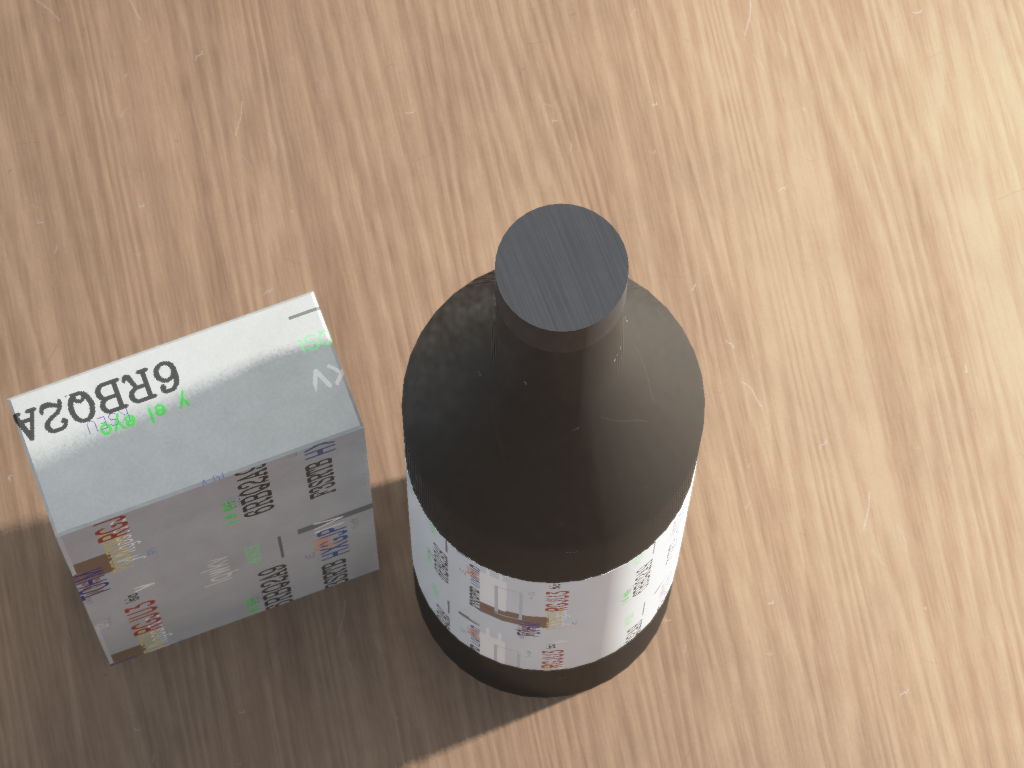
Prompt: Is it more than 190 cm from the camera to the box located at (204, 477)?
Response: No

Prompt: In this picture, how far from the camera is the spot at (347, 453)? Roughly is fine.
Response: 108 cm

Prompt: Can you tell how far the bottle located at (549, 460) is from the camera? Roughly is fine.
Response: 100 cm

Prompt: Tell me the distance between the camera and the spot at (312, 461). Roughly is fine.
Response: 108 cm

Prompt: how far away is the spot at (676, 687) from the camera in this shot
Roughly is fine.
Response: 121 cm

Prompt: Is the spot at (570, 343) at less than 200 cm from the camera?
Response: Yes

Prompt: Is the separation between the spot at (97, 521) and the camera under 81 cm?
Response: No

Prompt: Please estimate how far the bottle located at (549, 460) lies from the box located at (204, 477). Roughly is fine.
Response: 10 cm

